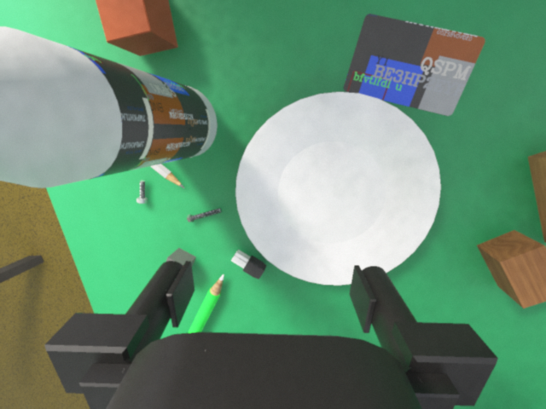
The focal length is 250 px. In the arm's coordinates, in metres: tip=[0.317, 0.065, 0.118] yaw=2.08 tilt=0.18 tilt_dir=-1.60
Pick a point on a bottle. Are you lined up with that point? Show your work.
Bottle: pixel (90, 115)
Spot straight below the gripper: (296, 199)
Gap right in the image: about -0.077 m
Gap up in the image: about 0.066 m
Image right, in the arm's axes = (cos(yaw), sin(yaw)) = (cos(2.08), sin(2.08)) = (-0.487, 0.873)
Image up, in the arm's axes = (-sin(yaw), cos(yaw)) = (-0.873, -0.487)
Move = gap right * image right + gap up * image up = -0.077 * (-0.487, 0.873) + 0.066 * (-0.873, -0.487) = (-0.020, -0.099) m
Goal = tip + move = (0.317, 0.065) + (-0.020, -0.099) = (0.297, -0.034) m
Distance to move = sqrt((-0.020)^2 + (-0.099)^2) = 0.101 m
Lined up (within 0.02 m)? 0.101 >= 0.02, so no
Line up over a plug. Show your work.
Plug: pixel (249, 264)
Spot straight below the gripper: (296, 199)
Gap right in the image: about -0.043 m
Gap up in the image: about -0.067 m
Image right, in the arm's axes = (cos(yaw), sin(yaw)) = (cos(2.08), sin(2.08)) = (-0.487, 0.873)
Image up, in the arm's axes = (-sin(yaw), cos(yaw)) = (-0.873, -0.487)
Move = gap right * image right + gap up * image up = -0.043 * (-0.487, 0.873) + (-0.067) * (-0.873, -0.487) = (0.079, -0.005) m
Goal = tip + move = (0.317, 0.065) + (0.079, -0.005) = (0.396, 0.060) m
Distance to move = sqrt(0.079^2 + (-0.005)^2) = 0.079 m
Lined up already (within 0.02 m)? 0.079 >= 0.02, so no
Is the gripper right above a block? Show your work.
Block: pixel (517, 267)
Spot straight below the gripper: (296, 199)
Gap right in the image: about 0.170 m
Gap up in the image: about -0.036 m
Image right, in the arm's axes = (cos(yaw), sin(yaw)) = (cos(2.08), sin(2.08)) = (-0.487, 0.873)
Image up, in the arm's axes = (-sin(yaw), cos(yaw)) = (-0.873, -0.487)
Move = gap right * image right + gap up * image up = 0.170 * (-0.487, 0.873) + (-0.036) * (-0.873, -0.487) = (-0.051, 0.166) m
Goal = tip + move = (0.317, 0.065) + (-0.051, 0.166) = (0.266, 0.231) m
Distance to move = sqrt((-0.051)^2 + 0.166^2) = 0.174 m
Lined up (within 0.02 m)? 0.174 >= 0.02, so no
